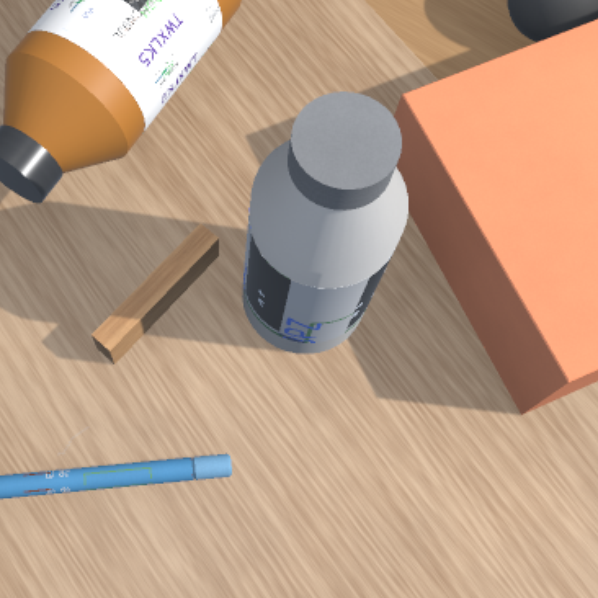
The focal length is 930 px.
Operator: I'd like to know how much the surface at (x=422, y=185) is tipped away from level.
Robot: roughly 90 degrees
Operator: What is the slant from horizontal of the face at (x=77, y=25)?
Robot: roughly 7 degrees
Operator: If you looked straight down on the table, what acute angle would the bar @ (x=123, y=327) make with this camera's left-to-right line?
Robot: roughly 50 degrees
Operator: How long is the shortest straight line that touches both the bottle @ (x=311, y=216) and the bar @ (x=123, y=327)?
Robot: roughly 1.3 cm
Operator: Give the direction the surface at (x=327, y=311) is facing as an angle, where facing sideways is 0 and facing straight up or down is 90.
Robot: roughly 0 degrees
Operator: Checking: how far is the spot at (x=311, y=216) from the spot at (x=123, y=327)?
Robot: roughly 10.6 cm
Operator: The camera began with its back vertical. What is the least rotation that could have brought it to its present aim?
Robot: roughly 70 degrees
